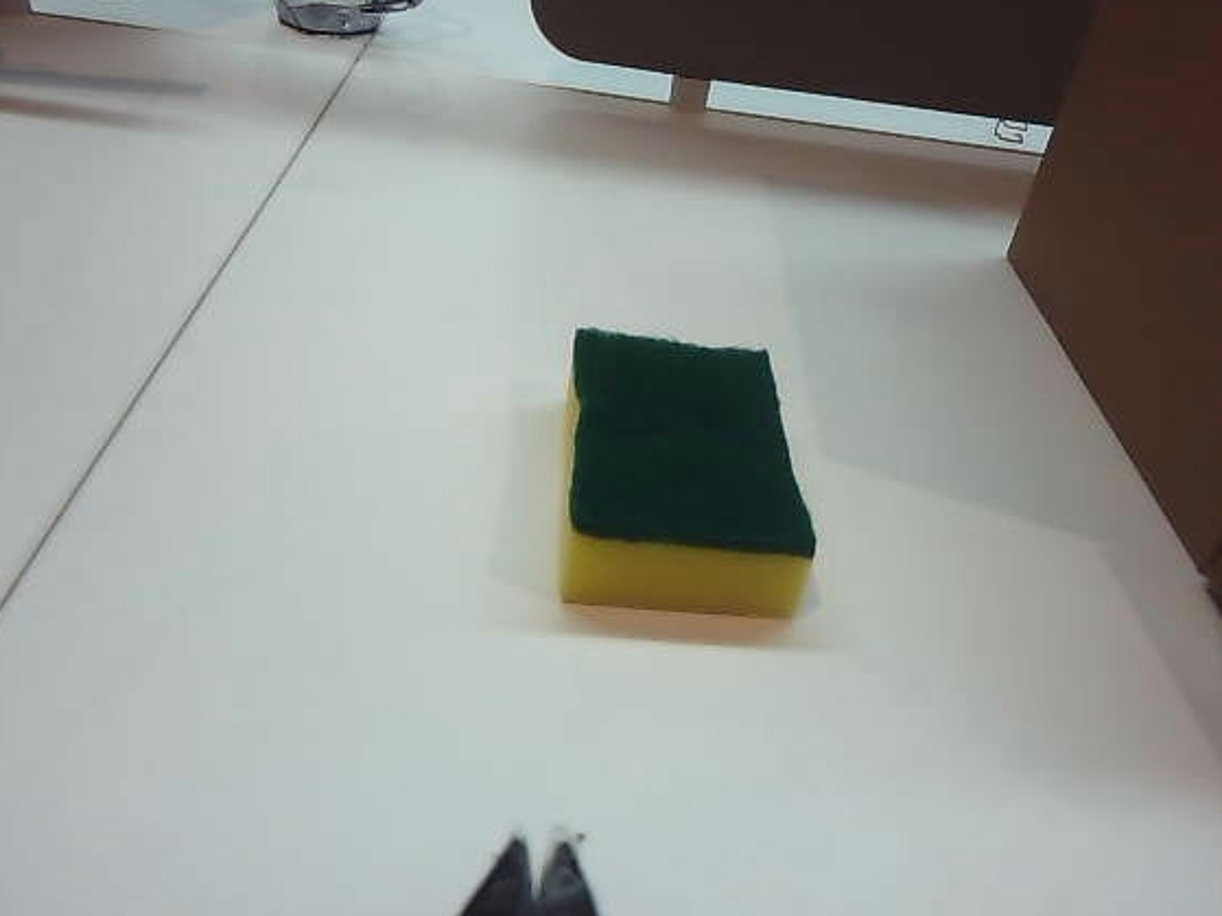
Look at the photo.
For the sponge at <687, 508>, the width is 7 cm.
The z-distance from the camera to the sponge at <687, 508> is 28 cm.
